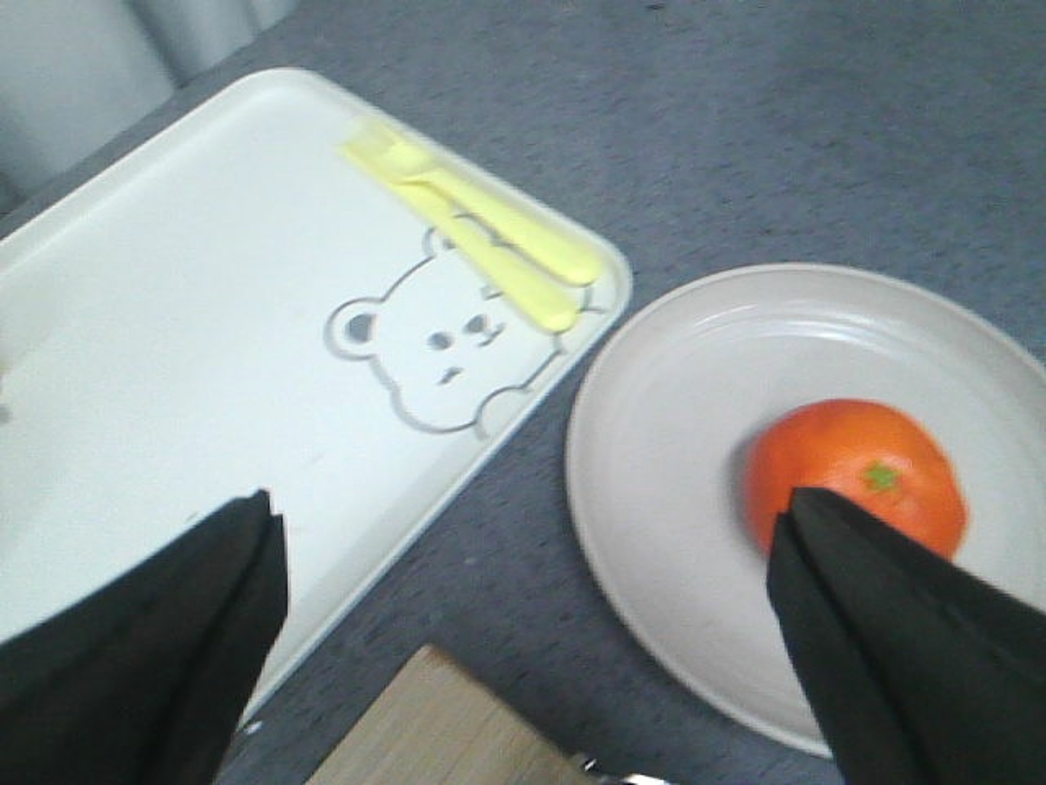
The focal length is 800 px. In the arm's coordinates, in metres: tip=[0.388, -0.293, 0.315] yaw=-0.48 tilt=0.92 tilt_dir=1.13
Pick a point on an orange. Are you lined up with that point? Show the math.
Orange: at (862, 450)
Where the gripper would land if it went straight down: (522, 748)
Error right in the picture ~ 0.113 m
Error up in the picture ~ 0.090 m
Picture right, in the arm's axes = (cos(yaw), sin(yaw)) = (cos(-0.48), sin(-0.48)) = (0.887, -0.462)
Picture up, in the arm's axes = (-sin(yaw), cos(yaw)) = (0.462, 0.887)
Move = error right * picture right + error up * picture up = 0.113 * (0.887, -0.462) + 0.090 * (0.462, 0.887) = (0.142, 0.028) m
New position = tip + move = (0.388, -0.293) + (0.142, 0.028) = (0.530, -0.265) m
Length of the move = sqrt(0.142**2 + 0.028**2) = 0.145 m
Lined up (within 0.02 m)? 0.145 >= 0.02, so no
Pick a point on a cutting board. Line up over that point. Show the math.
Cutting board: at (437, 728)
Where the gripper would land if it went straight down: (522, 748)
Error right in the picture ~ -0.029 m
Error up in the picture ~ 0.005 m
Picture right, in the arm's axes = (cos(yaw), sin(yaw)) = (cos(-0.48), sin(-0.48)) = (0.887, -0.462)
Picture up, in the arm's axes = (-sin(yaw), cos(yaw)) = (0.462, 0.887)
Move = error right * picture right + error up * picture up = -0.029 * (0.887, -0.462) + 0.005 * (0.462, 0.887) = (-0.023, 0.018) m
New position = tip + move = (0.388, -0.293) + (-0.023, 0.018) = (0.365, -0.275) m
Length of the move = sqrt((-0.023)**2 + 0.018**2) = 0.029 m
Lined up already (within 0.02 m)? 0.029 >= 0.02, so no
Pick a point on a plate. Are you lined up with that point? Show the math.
Plate: at (746, 344)
Where the gripper would land if it went straight down: (522, 748)
Error right in the picture ~ 0.093 m
Error up in the picture ~ 0.159 m
Picture right, in the arm's axes = (cos(yaw), sin(yaw)) = (cos(-0.48), sin(-0.48)) = (0.887, -0.462)
Picture up, in the arm's axes = (-sin(yaw), cos(yaw)) = (0.462, 0.887)
Move = error right * picture right + error up * picture up = 0.093 * (0.887, -0.462) + 0.159 * (0.462, 0.887) = (0.156, 0.098) m
New position = tip + move = (0.388, -0.293) + (0.156, 0.098) = (0.544, -0.195) m
Length of the move = sqrt(0.156**2 + 0.098**2) = 0.184 m
Lined up (within 0.02 m)? 0.184 >= 0.02, so no
